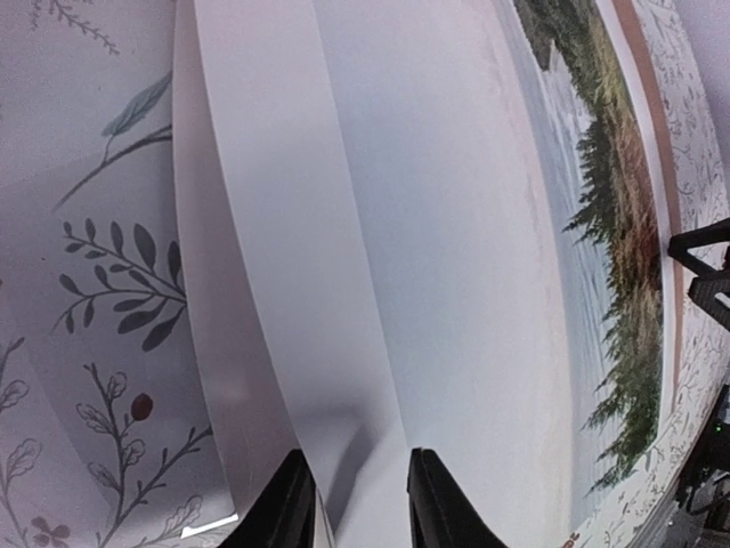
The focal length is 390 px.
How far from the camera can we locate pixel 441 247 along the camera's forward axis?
128 mm

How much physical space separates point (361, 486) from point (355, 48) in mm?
139

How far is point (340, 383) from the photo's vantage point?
10.6 centimetres

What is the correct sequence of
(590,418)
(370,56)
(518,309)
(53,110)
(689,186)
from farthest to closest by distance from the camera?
(689,186) → (590,418) → (518,309) → (370,56) → (53,110)

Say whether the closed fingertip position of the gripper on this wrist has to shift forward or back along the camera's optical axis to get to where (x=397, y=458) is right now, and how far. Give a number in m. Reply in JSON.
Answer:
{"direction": "forward", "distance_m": 0.026}

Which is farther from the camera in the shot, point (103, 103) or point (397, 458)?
point (397, 458)

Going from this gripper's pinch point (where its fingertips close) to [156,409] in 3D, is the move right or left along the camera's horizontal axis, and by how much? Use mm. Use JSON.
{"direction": "left", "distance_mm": 55}

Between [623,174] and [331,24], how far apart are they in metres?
0.188

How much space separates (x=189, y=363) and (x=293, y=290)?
0.113 ft

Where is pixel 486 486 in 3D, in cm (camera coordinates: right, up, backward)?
(5.3, -9.3, -14.3)

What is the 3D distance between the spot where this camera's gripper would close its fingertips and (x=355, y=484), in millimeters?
21

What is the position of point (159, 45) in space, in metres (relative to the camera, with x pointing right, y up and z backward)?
(-0.057, 0.063, -0.088)

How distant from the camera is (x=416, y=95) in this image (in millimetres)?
123

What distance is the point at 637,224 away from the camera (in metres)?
0.200

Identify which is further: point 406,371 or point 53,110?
point 406,371

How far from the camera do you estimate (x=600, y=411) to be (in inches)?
7.29

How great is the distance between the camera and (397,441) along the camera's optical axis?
0.394ft

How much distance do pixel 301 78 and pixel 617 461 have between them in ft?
0.944

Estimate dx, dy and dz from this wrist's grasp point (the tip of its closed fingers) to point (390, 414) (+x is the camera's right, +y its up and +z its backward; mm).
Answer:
(9, 5, -24)

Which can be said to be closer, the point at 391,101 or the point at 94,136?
the point at 94,136

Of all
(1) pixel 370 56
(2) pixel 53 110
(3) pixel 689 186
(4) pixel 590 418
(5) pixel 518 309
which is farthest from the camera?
(3) pixel 689 186

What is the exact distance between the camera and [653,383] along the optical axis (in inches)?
8.79

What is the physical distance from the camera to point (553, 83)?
6.35 inches

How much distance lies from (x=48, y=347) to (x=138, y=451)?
0.037 m

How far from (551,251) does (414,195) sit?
0.250 ft

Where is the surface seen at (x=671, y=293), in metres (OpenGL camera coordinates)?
(0.238, -0.019, -0.233)

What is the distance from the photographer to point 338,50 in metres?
0.108
